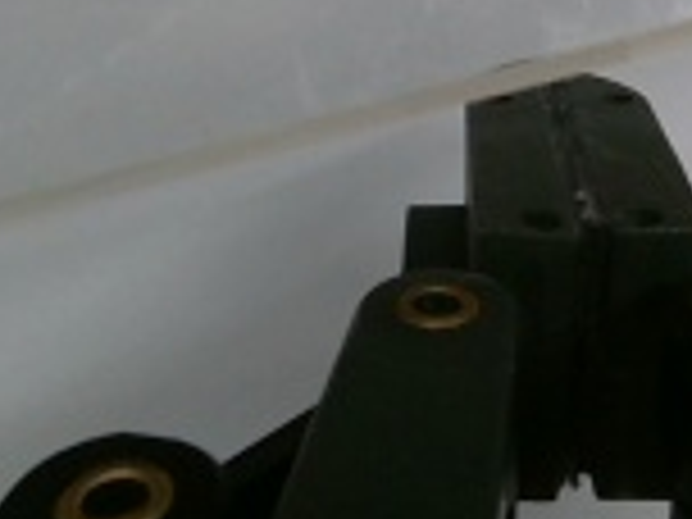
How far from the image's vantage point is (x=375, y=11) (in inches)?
5.47

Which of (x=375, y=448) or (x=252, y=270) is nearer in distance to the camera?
(x=375, y=448)

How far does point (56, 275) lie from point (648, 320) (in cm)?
7.4

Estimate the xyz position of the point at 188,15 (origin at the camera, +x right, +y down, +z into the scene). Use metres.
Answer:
(-0.021, -0.033, 0.137)

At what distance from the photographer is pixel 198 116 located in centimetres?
13.2

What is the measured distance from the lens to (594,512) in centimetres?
11.7

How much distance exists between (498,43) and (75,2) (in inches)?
2.29

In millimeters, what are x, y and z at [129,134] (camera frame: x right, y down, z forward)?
(-27, -16, 130)

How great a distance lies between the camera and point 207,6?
138mm

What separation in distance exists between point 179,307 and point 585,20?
71mm

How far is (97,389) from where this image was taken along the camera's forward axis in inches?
4.69

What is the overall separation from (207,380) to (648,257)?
0.198ft

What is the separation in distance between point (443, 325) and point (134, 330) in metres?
0.06

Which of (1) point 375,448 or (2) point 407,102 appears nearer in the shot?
(1) point 375,448

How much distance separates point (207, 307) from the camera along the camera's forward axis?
0.404ft

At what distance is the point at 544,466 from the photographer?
80 mm

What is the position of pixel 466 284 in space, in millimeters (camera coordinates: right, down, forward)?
(9, 2, 74)

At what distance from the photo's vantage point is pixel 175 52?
13.5 cm

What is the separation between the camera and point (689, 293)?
76 mm
